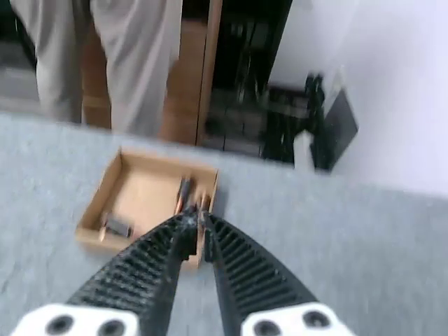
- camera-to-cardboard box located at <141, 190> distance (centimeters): 45.7
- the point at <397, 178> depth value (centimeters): 81.4
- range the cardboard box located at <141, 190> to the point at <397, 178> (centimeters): 67.1
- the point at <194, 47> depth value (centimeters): 100.6
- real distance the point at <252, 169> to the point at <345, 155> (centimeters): 77.5
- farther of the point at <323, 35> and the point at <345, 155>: point at <323, 35>
